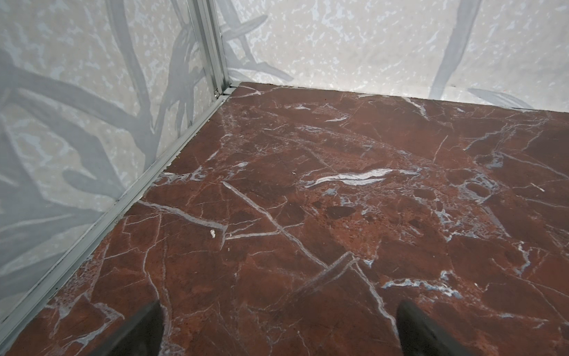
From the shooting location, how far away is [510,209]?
0.221m

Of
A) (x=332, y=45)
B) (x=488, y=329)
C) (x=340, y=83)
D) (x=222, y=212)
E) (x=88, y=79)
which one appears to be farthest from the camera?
(x=340, y=83)

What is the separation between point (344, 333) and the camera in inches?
6.22

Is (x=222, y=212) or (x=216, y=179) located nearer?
(x=222, y=212)

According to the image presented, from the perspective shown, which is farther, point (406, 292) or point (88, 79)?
point (88, 79)

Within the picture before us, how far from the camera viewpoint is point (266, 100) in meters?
0.381

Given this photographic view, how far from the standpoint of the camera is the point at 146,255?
20.3 cm

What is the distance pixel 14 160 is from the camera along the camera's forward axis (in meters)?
0.213

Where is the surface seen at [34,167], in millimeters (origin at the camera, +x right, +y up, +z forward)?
(-246, 9, 227)

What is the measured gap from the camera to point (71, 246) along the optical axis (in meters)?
0.265

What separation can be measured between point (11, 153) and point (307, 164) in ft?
0.932

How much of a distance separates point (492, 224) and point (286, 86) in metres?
0.331

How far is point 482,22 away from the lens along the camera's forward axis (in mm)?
320

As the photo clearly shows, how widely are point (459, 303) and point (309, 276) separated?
0.357 feet

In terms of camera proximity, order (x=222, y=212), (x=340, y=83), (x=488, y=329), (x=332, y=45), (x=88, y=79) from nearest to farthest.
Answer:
(x=488, y=329) → (x=222, y=212) → (x=88, y=79) → (x=332, y=45) → (x=340, y=83)

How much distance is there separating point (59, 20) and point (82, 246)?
0.728 ft

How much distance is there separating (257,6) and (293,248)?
36.8 centimetres

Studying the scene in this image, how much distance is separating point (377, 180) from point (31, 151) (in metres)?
0.348

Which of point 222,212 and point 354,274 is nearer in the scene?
point 354,274

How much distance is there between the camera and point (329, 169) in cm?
26.8

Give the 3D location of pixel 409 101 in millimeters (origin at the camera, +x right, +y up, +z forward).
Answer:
(189, 108, 357)

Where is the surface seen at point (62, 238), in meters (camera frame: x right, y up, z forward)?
(-0.248, -0.063, 0.256)

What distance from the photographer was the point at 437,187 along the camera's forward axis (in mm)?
243
